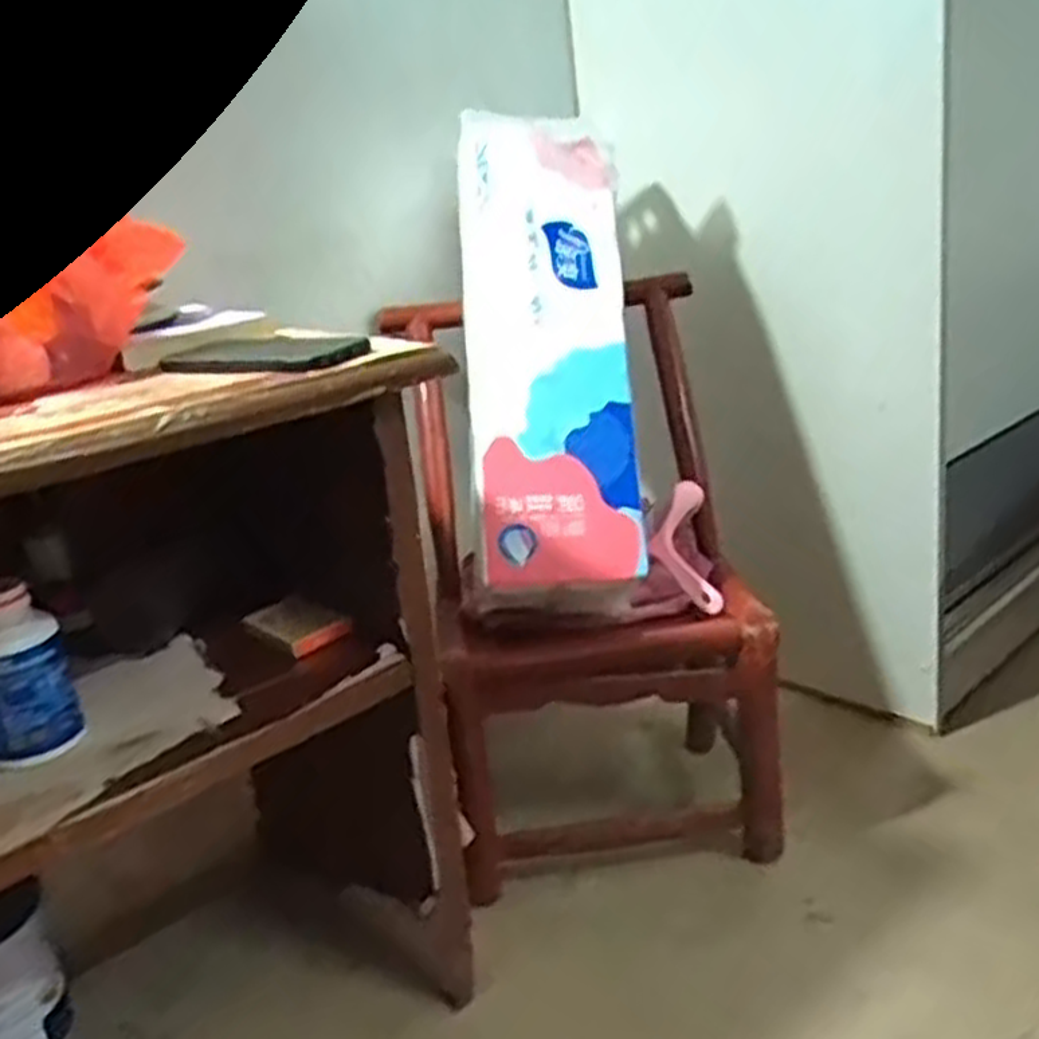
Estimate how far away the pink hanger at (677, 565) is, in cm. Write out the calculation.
Edge pixels: (683, 480), (708, 615)
Actual size ≈ 16.0 cm
Size in pixels = √((708 - 683)² + (615 - 480)²) = 137 px
Focal length ≈ 1030 px
Depth = focal length × actual size / size in pixels = 1030 × 16.0 / 137 = 120.3 cm
